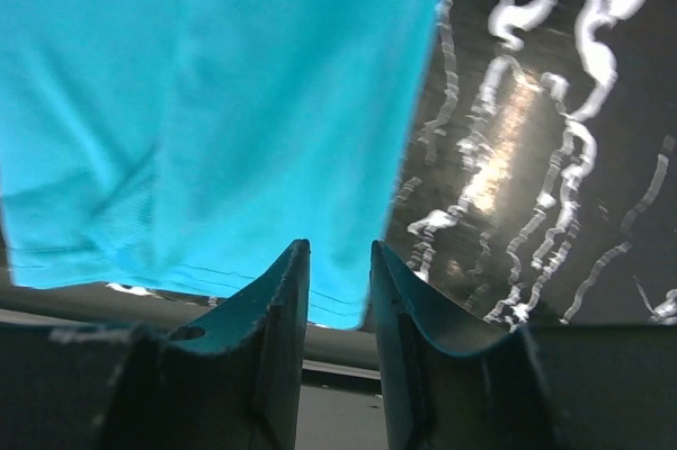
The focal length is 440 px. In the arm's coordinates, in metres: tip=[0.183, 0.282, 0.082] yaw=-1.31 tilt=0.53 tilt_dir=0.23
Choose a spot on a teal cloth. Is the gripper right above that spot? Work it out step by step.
Teal cloth: pixel (199, 83)
Where the gripper would land: (337, 193)
Error right in the picture ~ -0.052 m
Error up in the picture ~ 0.052 m
Picture right, in the arm's axes = (cos(yaw), sin(yaw)) = (cos(-1.31), sin(-1.31)) = (0.258, -0.966)
Picture up, in the arm's axes = (-sin(yaw), cos(yaw)) = (0.966, 0.258)
Move = error right * picture right + error up * picture up = -0.052 * (0.258, -0.966) + 0.052 * (0.966, 0.258) = (0.037, 0.064) m
New position = tip + move = (0.183, 0.282) + (0.037, 0.064) = (0.220, 0.346) m
Length of the move = sqrt(0.037**2 + 0.064**2) = 0.074 m
Lined up (within 0.02 m)? 0.074 >= 0.02, so no
